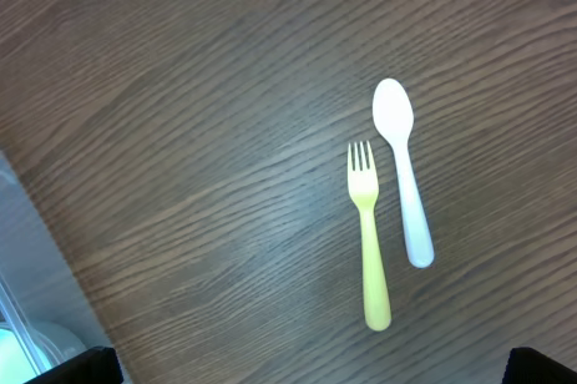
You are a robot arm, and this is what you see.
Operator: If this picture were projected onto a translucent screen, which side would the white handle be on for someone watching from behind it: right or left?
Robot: Left
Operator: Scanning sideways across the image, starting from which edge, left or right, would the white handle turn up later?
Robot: Left
